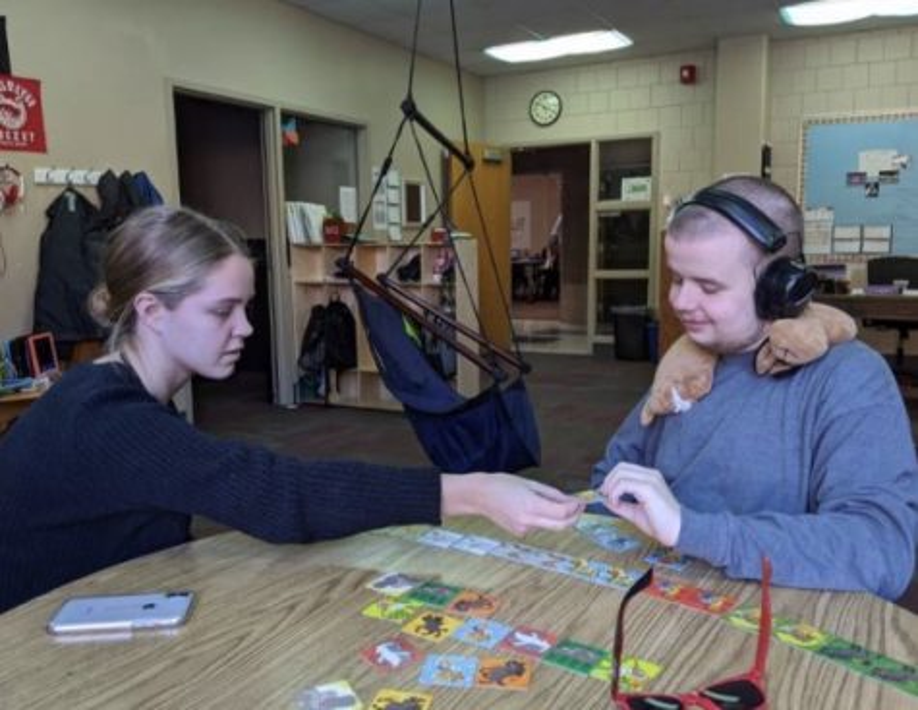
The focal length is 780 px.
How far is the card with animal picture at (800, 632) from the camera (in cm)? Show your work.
Edge pixels: (772, 627), (827, 640)
Real span ≈ 6.8 cm
Span in pixels = √((827 − 772)² + (640 − 627)²) = 57 px
Depth = focal length × real span ÷ span in pixels = 780 × 6.8 ÷ 57 = 93.1 cm
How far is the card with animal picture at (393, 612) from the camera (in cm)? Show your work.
Edge pixels: (365, 607), (418, 613)
Real span ≈ 7.0 cm
Span in pixels = √((418 − 365)² + (613 − 607)²) = 53 px
Depth = focal length × real span ÷ span in pixels = 780 × 7.0 ÷ 53 = 103.0 cm
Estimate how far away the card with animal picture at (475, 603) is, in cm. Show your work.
Edge pixels: (451, 602), (496, 608)
Real span ≈ 6.0 cm
Span in pixels = √((496 − 451)² + (608 − 602)²) = 45 px
Depth = focal length × real span ÷ span in pixels = 780 × 6.0 ÷ 45 = 104.0 cm
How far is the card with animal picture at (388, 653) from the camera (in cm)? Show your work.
Edge pixels: (368, 663), (415, 644)
Real span ≈ 5.8 cm
Span in pixels = √((415 − 368)² + (663 − 644)²) = 51 px
Depth = focal length × real span ÷ span in pixels = 780 × 5.8 ÷ 51 = 88.7 cm
